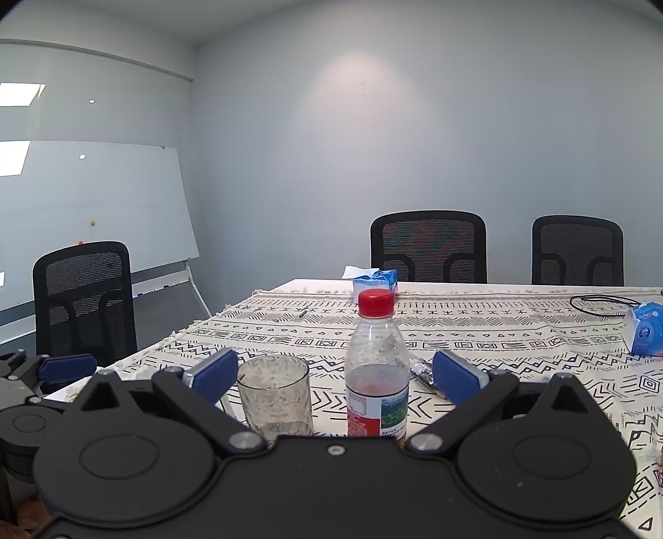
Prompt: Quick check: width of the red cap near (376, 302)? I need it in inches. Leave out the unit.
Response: 1.2

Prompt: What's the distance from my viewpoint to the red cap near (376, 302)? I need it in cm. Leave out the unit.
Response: 26.6

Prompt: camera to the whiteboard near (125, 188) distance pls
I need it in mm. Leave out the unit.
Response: 1576

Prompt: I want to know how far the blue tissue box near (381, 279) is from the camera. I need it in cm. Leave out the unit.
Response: 80.9

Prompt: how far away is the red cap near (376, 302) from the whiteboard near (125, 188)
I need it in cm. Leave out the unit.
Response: 199.1

